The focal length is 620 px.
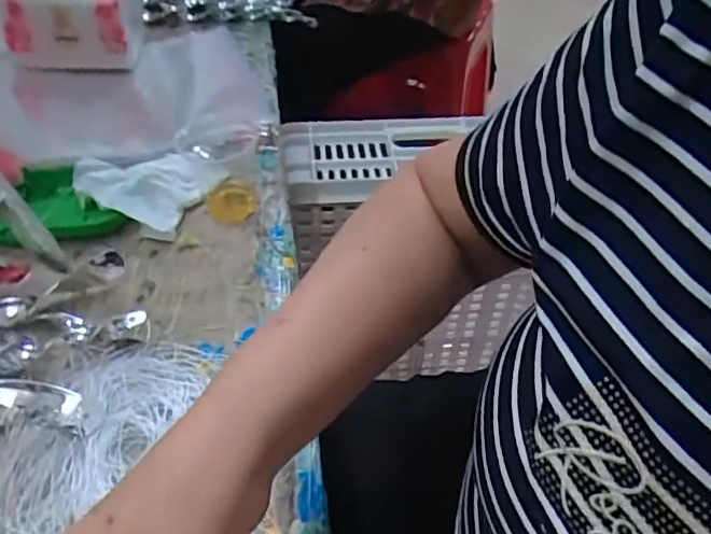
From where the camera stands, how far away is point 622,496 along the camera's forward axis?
0.695 ft

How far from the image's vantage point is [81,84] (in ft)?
2.203

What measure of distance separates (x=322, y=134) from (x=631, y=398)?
596 millimetres

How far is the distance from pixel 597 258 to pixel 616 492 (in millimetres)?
83

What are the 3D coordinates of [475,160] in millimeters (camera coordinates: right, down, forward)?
(60, -53, 308)

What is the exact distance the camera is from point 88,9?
0.648 m

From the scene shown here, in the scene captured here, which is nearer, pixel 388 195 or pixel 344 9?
pixel 388 195

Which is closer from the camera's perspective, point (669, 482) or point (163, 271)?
point (669, 482)

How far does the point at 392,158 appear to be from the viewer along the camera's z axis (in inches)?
28.59

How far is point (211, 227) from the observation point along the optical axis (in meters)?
0.535

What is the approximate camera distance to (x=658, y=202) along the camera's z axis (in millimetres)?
215

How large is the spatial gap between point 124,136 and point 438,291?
1.654ft

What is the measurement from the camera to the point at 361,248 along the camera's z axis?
327mm

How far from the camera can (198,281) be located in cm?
49.1

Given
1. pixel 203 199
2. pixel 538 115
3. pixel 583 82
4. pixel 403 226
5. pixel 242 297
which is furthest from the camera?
pixel 203 199

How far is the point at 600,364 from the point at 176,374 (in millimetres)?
301

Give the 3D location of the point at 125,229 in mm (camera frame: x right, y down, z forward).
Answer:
(-194, -31, 520)

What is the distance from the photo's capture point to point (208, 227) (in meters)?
0.533

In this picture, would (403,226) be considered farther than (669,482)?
Yes

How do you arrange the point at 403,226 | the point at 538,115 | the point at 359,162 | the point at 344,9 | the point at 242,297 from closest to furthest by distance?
the point at 538,115, the point at 403,226, the point at 242,297, the point at 359,162, the point at 344,9

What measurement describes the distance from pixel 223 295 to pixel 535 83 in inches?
11.57

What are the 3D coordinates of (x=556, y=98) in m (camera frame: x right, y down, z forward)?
(0.088, -0.074, 0.270)

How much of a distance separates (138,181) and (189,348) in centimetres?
17.1
